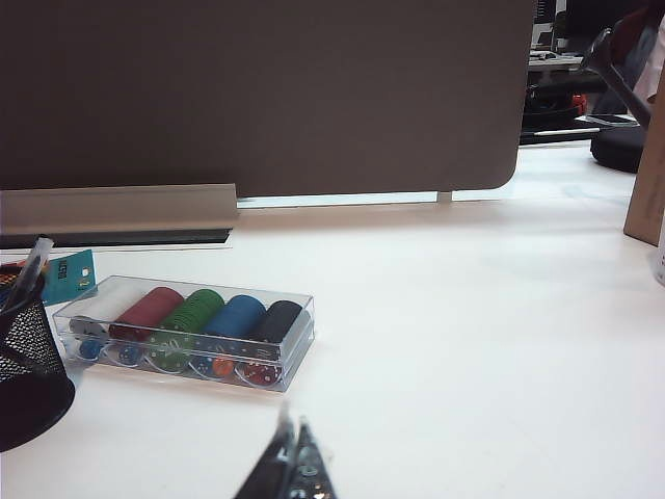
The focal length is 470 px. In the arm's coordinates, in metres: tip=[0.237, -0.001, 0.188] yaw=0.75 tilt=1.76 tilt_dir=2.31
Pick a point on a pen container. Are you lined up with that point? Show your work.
Pen container: at (27, 363)
Going straight down, the gripper lands: below the image
Offset right in the image ≈ -0.208 m
Offset up in the image ≈ 0.188 m
Image right, in the arm's axes = (cos(yaw), sin(yaw)) = (cos(0.75), sin(0.75)) = (0.732, 0.682)
Image up, in the arm's axes = (-sin(yaw), cos(yaw)) = (-0.682, 0.732)
Move = offset right × image right + offset up × image up = -0.208 × (0.732, 0.682) + 0.188 × (-0.682, 0.732) = (-0.280, -0.004) m
New position = tip + move = (0.237, -0.001) + (-0.280, -0.004) = (-0.043, -0.005) m
Distance to move = √((-0.280)² + (-0.004)²) = 0.280 m
Lined up (within 0.02 m)? 0.280 ≥ 0.02, so no
